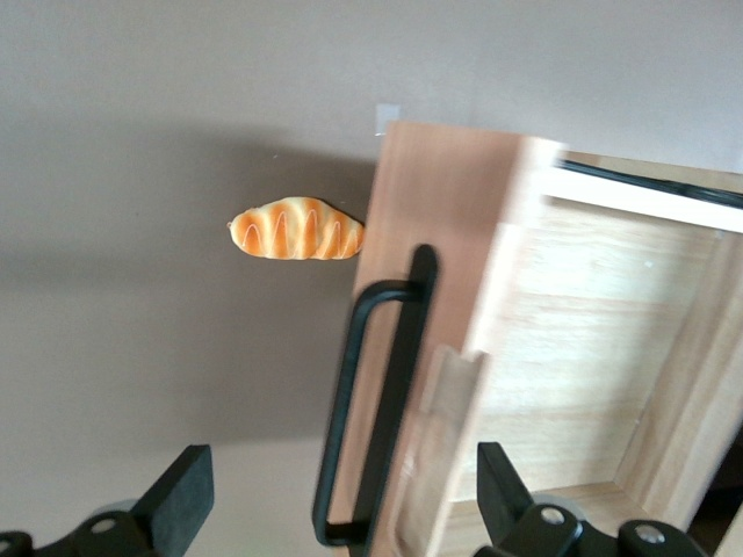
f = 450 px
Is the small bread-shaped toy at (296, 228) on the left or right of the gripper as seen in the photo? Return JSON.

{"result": "left"}

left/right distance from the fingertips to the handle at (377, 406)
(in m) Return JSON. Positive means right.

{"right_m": 0.014}

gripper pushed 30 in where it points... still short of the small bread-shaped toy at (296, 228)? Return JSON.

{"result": false}

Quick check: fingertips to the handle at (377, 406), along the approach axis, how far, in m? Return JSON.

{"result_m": 0.079}

